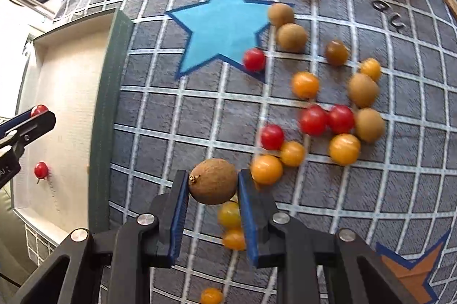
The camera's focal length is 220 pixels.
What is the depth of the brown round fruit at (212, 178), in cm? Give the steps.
Physical span ≈ 2.4 cm
Endpoints: (212, 158), (212, 204)
Span in pixels = 204 − 158 = 46 px
Distance from the camera = focal length × physical span / span in pixels = 220 × 2.4 / 46 = 11.5 cm
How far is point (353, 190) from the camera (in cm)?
15.4
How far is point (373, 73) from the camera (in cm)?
14.8
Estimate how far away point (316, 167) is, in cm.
16.6
